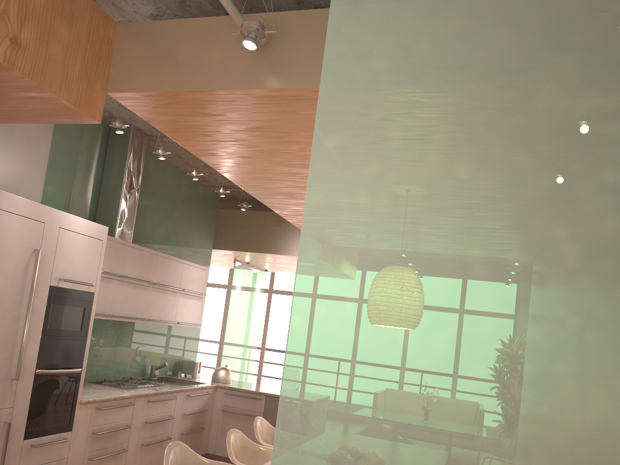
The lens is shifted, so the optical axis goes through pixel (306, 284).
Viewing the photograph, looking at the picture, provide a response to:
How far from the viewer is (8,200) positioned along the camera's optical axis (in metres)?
3.38

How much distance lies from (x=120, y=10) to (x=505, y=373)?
3131 mm

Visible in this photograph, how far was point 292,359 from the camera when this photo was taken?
4.25ft

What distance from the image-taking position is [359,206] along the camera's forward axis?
4.24 feet

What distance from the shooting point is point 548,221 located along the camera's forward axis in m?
1.16

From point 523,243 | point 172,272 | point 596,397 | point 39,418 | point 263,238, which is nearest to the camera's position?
point 596,397

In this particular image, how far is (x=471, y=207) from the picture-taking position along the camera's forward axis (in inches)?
47.7

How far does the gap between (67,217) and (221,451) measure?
3.47 meters

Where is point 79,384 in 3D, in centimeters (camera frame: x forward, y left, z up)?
(414, 176, -77)

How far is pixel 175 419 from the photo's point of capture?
5537 millimetres

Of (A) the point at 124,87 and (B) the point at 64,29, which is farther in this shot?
(A) the point at 124,87

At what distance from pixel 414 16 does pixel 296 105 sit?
1496 mm

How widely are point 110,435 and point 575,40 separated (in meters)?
4.46

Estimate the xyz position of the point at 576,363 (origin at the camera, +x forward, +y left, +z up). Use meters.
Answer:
(1.11, -0.56, -0.16)

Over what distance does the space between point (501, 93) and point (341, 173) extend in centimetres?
41

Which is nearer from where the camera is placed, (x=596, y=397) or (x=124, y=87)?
(x=596, y=397)

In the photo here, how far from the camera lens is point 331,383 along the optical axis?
1.26 meters

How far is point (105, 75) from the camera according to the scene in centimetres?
289

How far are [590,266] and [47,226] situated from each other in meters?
3.53

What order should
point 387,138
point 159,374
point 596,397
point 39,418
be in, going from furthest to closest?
point 159,374
point 39,418
point 387,138
point 596,397

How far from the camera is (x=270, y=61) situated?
103 inches

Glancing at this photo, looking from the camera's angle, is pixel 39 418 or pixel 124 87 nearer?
pixel 124 87

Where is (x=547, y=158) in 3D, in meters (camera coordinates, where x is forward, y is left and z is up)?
(1.18, -0.53, 0.28)
